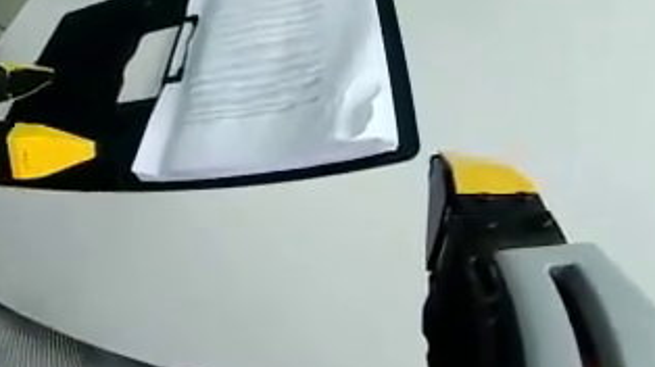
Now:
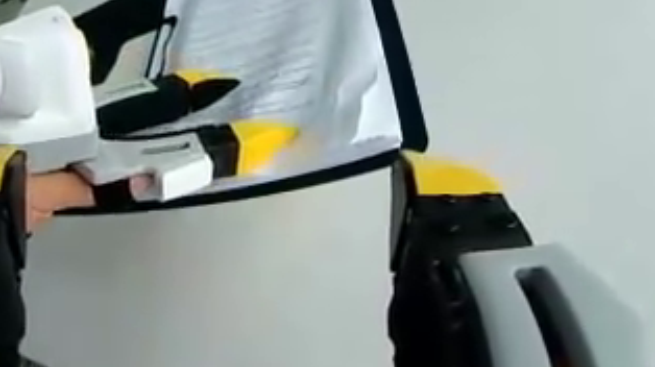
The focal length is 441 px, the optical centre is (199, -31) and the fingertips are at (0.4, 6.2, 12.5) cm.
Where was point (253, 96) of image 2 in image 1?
[266, 95]
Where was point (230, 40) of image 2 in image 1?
[248, 42]
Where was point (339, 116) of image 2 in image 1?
[346, 116]
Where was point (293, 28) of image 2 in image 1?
[306, 35]
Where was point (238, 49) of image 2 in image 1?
[255, 50]
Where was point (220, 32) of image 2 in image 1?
[239, 33]
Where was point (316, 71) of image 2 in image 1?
[325, 76]
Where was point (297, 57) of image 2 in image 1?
[308, 62]
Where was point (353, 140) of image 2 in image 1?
[355, 140]
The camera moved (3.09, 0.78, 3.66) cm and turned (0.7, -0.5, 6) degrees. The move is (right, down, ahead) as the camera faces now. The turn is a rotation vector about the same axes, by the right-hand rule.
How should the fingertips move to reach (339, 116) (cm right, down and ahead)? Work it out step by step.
In image 1: (346, 116)
Lens distortion: too large to triangulate
Estimated depth ≈ 24.6 cm
Right of the camera ≈ 8.5 cm
Down from the camera ≈ 8.9 cm
Offset = (right, down, depth) − fingertips = (8.5, 8.9, 24.6) − (0.4, 6.2, 12.5) = (8.1, 2.7, 12.1) cm
Would closing now pinch that exact spot? no
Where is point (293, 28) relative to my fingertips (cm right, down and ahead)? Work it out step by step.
In image 1: (306, 35)
Lens distortion: too large to triangulate
Estimated depth ≈ 33.8 cm
Right of the camera = (x − centre x) × depth / focal length = (293 − 199) × 33.8 / 441 = 7.2 cm
Down from the camera = (y − centre y) × depth / focal length = (28 − (-31)) × 33.8 / 441 = 4.5 cm
Offset = (right, down, depth) − fingertips = (7.2, 4.5, 33.8) − (0.4, 6.2, 12.5) = (6.8, -1.7, 21.3) cm
Would closing now pinch that exact spot? no
